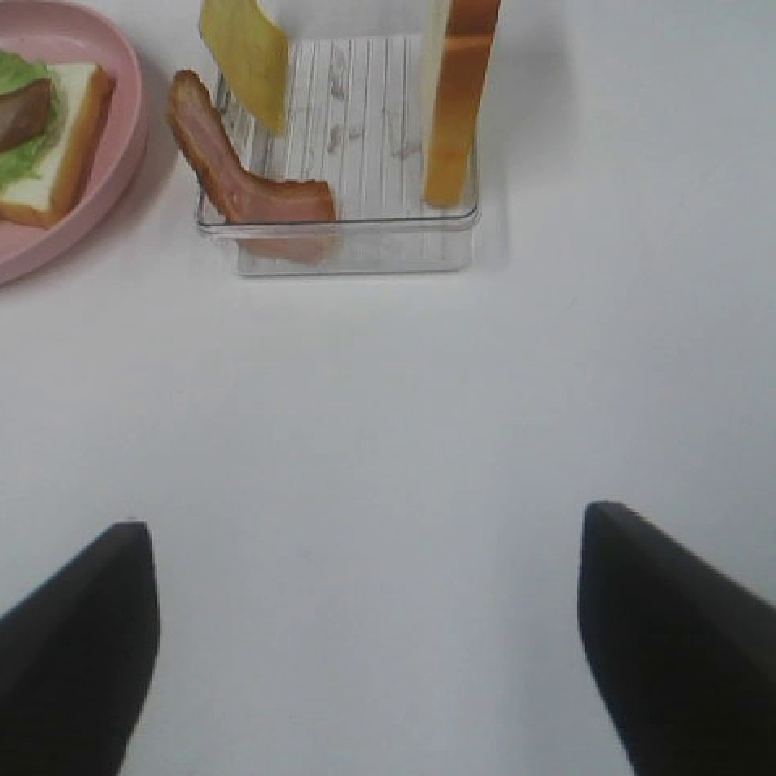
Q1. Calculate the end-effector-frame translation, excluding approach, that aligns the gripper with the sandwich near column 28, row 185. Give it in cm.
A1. 17.0 cm to the left, 1.0 cm up

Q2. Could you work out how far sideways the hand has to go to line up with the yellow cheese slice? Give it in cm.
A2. 5.4 cm to the left

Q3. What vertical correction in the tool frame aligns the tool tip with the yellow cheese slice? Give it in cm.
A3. 7.9 cm up

